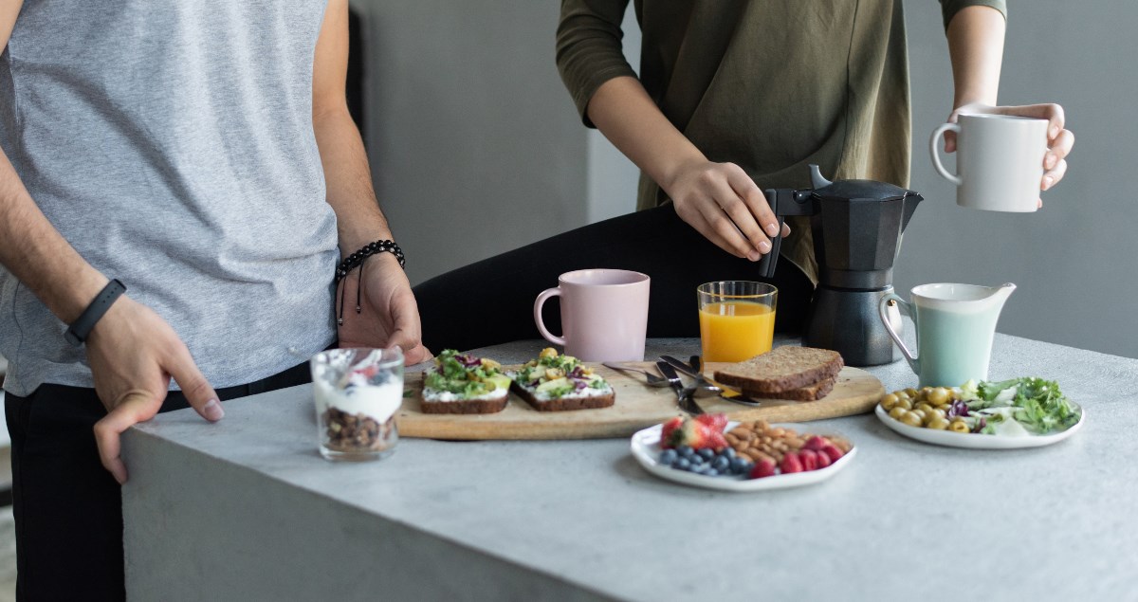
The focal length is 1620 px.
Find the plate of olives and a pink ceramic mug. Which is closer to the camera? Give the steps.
Plate of olives: at (956, 428), depth ≈ 145.9 cm
Pink ceramic mug: at (599, 314), depth ≈ 170.0 cm
Compare the depths: 145.9 < 170.0
Closer to the camera: plate of olives
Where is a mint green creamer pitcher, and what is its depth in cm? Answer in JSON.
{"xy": [949, 330], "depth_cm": 158.0}
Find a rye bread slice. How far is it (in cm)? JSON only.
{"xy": [781, 369], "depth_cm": 156.1}
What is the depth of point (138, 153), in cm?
158.1
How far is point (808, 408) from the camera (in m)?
1.529
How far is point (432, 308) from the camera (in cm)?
190.3
